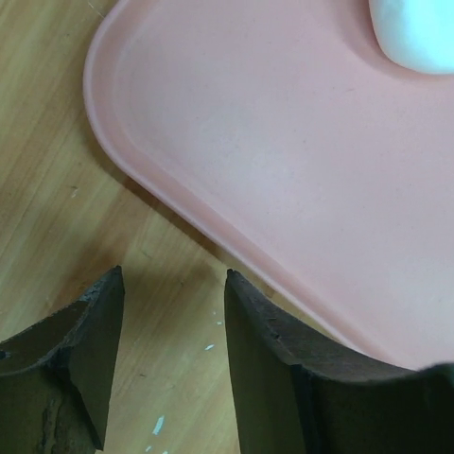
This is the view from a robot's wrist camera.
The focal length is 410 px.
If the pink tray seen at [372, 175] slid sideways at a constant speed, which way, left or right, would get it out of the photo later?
Left
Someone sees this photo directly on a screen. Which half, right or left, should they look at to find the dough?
Right
